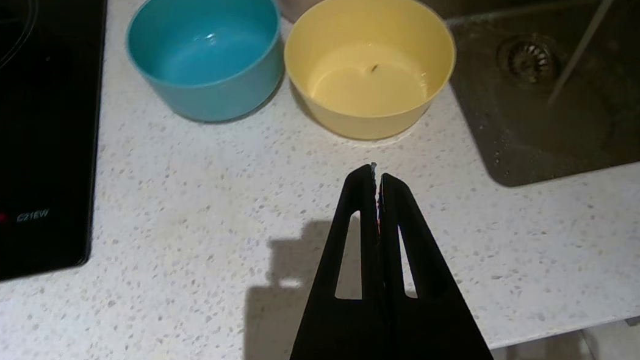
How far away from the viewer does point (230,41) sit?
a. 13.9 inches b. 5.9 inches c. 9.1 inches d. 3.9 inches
a. 13.9 inches
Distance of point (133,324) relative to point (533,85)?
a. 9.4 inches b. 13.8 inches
b. 13.8 inches
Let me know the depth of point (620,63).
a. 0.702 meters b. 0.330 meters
b. 0.330 meters
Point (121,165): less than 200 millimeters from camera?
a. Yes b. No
b. No
